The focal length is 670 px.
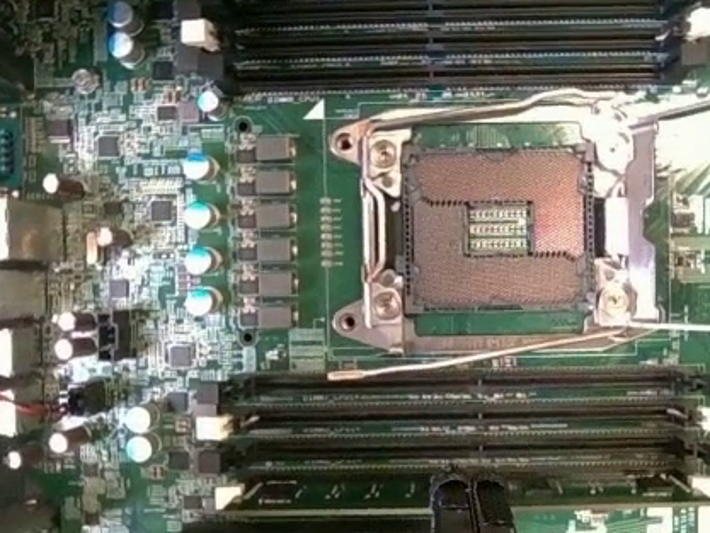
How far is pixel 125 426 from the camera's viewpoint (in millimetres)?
219

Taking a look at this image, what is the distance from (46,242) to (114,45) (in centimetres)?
6.4

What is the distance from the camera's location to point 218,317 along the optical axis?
216 millimetres

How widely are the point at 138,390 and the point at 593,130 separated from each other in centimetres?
16.5

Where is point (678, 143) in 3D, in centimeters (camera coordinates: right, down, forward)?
(10.1, -3.8, 20.1)

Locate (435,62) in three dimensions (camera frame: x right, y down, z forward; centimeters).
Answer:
(2.5, -6.3, 20.9)

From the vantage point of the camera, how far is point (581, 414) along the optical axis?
0.20 m

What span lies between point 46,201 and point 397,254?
11.0 centimetres

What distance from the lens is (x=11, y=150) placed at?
222 mm

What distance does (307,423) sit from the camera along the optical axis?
20.9 centimetres

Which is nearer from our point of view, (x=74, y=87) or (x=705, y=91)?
(x=705, y=91)

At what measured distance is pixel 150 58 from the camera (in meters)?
0.22

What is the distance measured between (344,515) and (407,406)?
1.48 inches

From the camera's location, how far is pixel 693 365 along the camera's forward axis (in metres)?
0.20

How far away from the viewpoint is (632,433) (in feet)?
0.65
